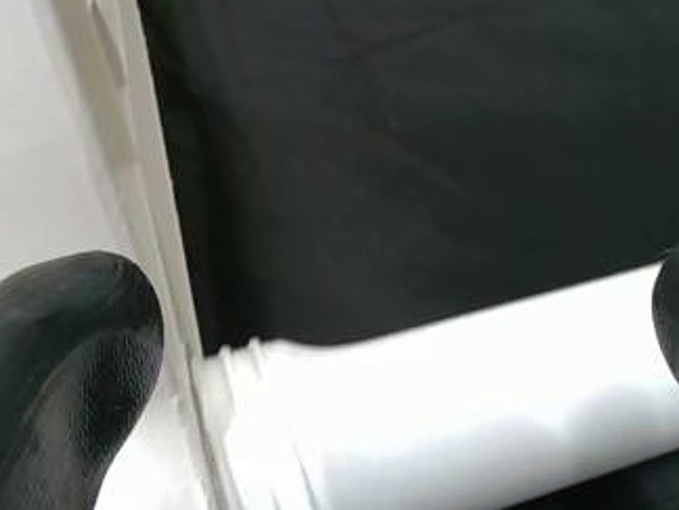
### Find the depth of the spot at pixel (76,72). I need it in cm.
10.0 cm

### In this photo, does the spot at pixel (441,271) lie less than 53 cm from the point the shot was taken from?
yep

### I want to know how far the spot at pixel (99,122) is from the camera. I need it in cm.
10.6 cm

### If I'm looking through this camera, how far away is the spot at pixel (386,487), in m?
0.147 m

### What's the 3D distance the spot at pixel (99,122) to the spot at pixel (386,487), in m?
0.080 m

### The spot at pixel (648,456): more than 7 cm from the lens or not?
yep

